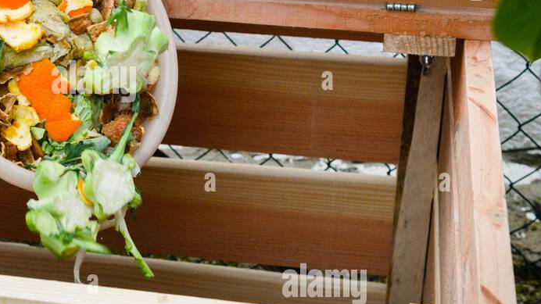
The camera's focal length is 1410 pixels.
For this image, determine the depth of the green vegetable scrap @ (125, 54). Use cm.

It's roughly 128 centimeters from the lens.

